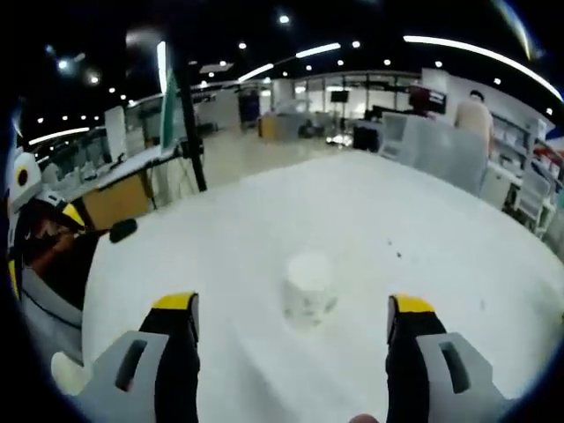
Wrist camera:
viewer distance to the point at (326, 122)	500.8 cm
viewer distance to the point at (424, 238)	31.7 cm
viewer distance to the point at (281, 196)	48.0 cm
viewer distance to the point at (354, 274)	26.1 cm
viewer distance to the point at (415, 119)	66.2 cm
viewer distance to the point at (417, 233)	33.3 cm
